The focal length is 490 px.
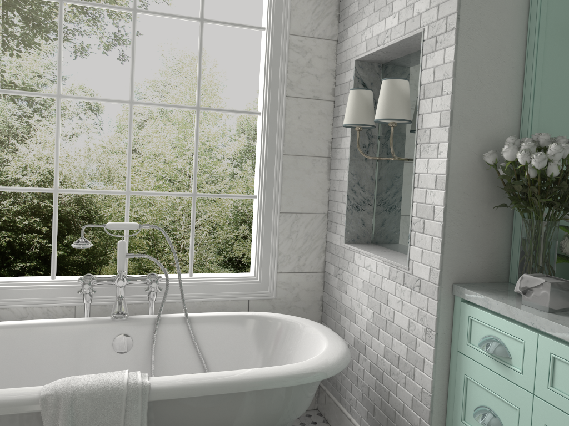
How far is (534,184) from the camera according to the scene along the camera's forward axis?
2034 millimetres

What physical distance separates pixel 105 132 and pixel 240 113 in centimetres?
516

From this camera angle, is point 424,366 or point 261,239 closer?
point 424,366

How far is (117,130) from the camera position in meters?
7.58

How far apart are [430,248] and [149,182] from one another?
20.7 ft

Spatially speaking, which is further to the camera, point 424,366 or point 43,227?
point 43,227

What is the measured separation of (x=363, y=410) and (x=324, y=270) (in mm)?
887

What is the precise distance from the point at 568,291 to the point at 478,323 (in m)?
0.36

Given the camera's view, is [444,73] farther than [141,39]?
No

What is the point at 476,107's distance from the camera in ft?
6.80

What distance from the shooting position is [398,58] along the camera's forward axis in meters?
2.79

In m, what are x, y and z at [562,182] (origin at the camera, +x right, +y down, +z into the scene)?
(1.03, -0.04, 1.82)

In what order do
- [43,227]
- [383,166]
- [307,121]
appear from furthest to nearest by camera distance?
1. [43,227]
2. [307,121]
3. [383,166]

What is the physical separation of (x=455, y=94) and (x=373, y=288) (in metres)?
1.10

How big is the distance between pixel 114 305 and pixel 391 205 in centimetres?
161

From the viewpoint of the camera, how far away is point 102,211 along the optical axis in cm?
759

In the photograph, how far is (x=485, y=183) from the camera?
6.93ft

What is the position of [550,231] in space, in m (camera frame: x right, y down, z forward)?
(1.01, 0.15, 1.87)

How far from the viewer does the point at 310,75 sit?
3.11 meters

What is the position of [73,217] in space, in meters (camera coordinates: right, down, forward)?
(-3.20, 0.39, 7.47)

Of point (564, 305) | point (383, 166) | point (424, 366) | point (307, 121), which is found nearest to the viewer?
point (564, 305)

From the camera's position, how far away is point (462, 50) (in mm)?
2033

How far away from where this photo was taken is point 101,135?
751 centimetres
